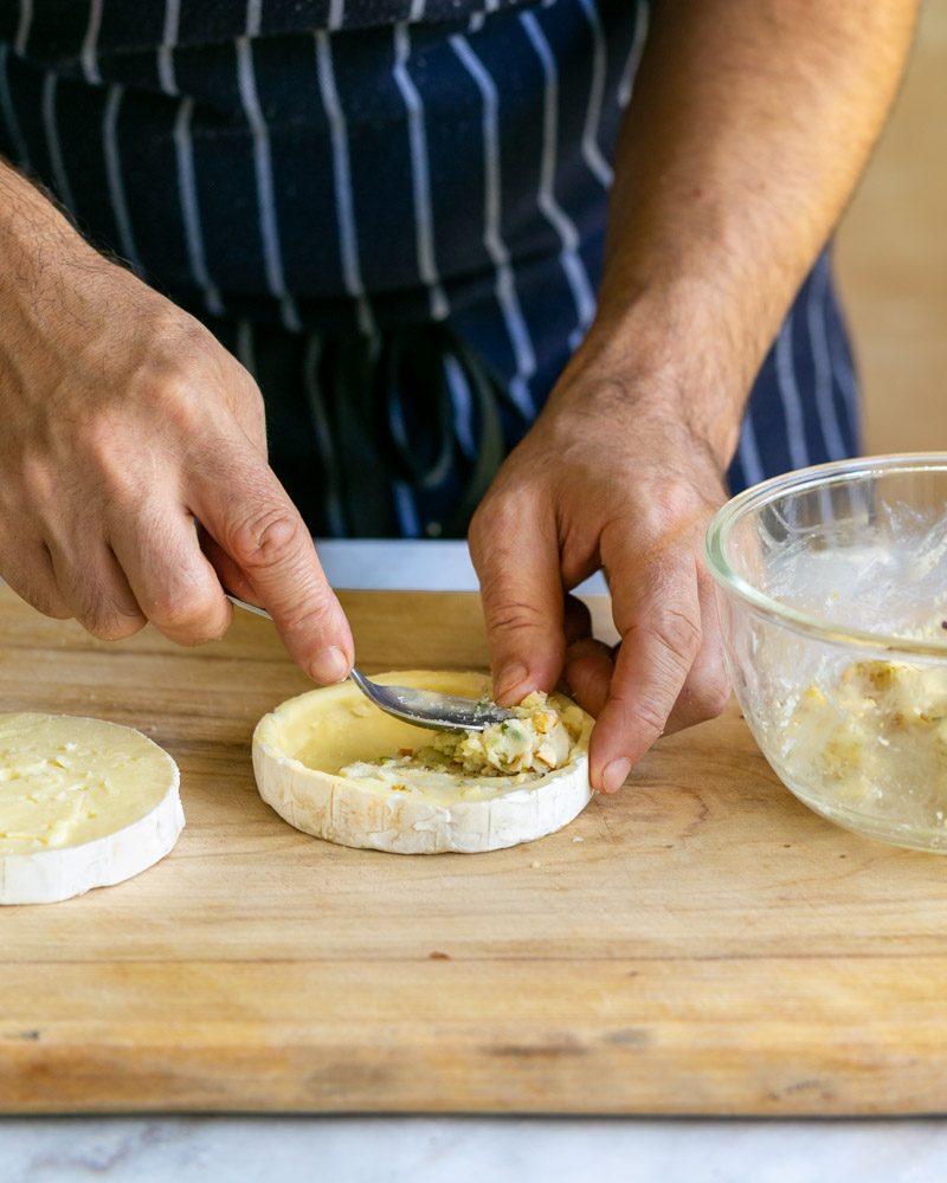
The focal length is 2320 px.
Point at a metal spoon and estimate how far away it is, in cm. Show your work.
Position in the image: (416, 700)
Edges: (226, 596), (501, 722)
Span in pixels = sqrt((501 - 226)^2 + (722 - 596)^2) = 302 px
Actual span: about 10.1 cm
Distance = focal length * actual span / span in pixels = 2320 * 10.1 / 302 = 77.6 cm
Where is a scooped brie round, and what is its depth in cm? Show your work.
Position in the image: (422, 769)
Edges: (253, 764), (587, 776)
Span in pixels = sqrt((587 - 253)^2 + (776 - 764)^2) = 334 px
Actual span: about 10.6 cm
Distance = focal length * actual span / span in pixels = 2320 * 10.6 / 334 = 73.6 cm
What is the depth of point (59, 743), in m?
0.76
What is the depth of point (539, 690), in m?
0.78
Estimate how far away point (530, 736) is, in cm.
74.3
